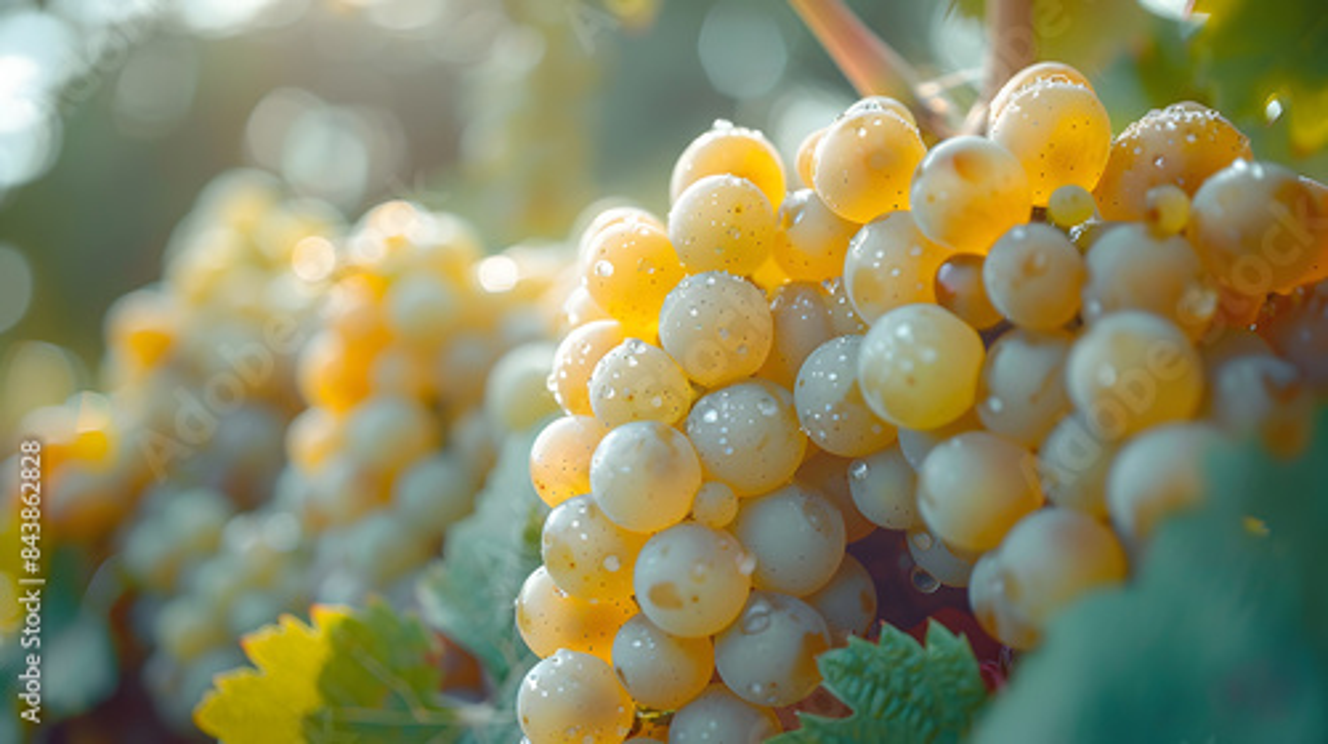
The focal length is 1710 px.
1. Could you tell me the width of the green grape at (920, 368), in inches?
0.6 in
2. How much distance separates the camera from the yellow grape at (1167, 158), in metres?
0.208 m
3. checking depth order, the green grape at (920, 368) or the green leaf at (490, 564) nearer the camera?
the green grape
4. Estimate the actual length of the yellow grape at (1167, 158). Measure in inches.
0.7 in
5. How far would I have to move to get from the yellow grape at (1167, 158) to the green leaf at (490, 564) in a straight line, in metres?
0.136 m
